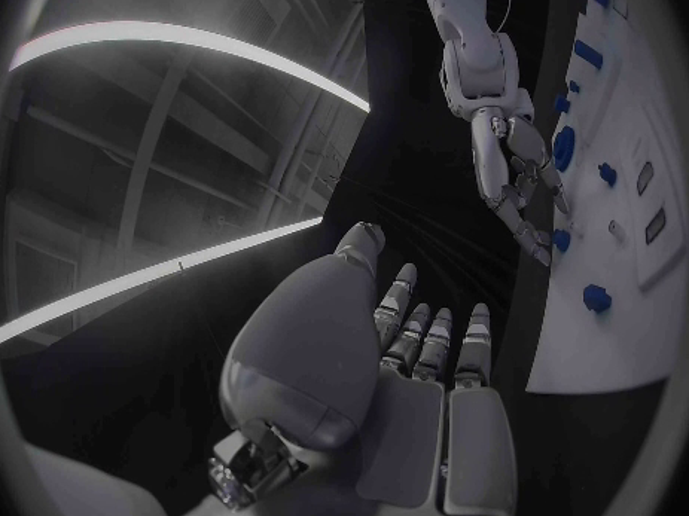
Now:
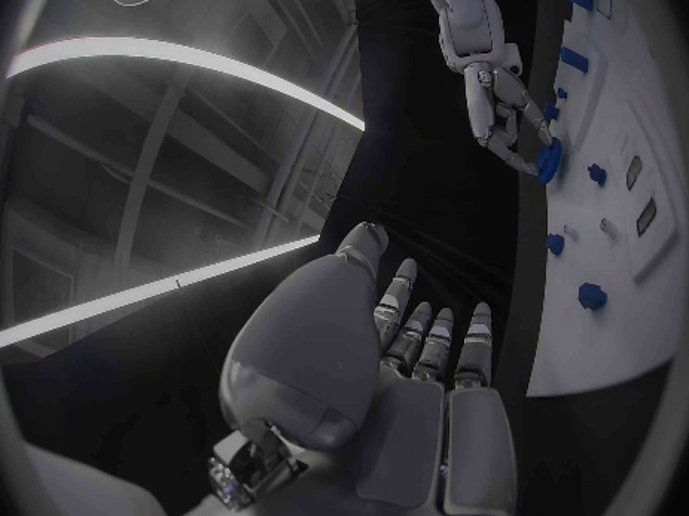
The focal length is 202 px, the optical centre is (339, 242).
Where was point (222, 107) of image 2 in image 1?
[224, 88]
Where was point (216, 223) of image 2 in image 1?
[219, 205]
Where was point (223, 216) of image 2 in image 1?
[226, 197]
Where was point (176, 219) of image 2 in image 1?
[178, 201]
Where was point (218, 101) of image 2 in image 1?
[219, 82]
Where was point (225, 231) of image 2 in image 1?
[228, 212]
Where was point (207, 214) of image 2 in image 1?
[210, 196]
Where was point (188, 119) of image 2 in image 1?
[189, 101]
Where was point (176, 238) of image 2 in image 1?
[178, 220]
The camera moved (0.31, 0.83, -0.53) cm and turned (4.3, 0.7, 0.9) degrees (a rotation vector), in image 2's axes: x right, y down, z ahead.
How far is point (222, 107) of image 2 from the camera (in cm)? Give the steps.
Match in image 1: (224, 88)
Lens distortion: too large to triangulate
Depth ≈ 169.4 cm
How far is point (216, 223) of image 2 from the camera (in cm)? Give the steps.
Match in image 1: (219, 205)
Lens distortion: too large to triangulate
Depth ≈ 203.5 cm
